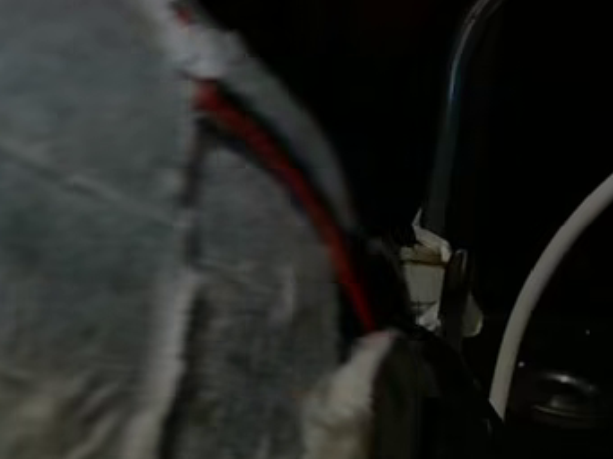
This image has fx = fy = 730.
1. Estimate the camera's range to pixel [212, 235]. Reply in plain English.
Close to 67 millimeters.
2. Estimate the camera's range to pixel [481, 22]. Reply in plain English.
Close to 402 millimeters.
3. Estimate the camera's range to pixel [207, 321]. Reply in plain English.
Close to 65 millimeters.
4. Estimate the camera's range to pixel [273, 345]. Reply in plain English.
Close to 68 millimeters.
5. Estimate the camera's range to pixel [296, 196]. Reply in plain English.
Close to 74 millimeters.
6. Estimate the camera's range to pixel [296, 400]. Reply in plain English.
Close to 67 millimeters.
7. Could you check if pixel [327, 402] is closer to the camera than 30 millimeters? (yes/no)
no
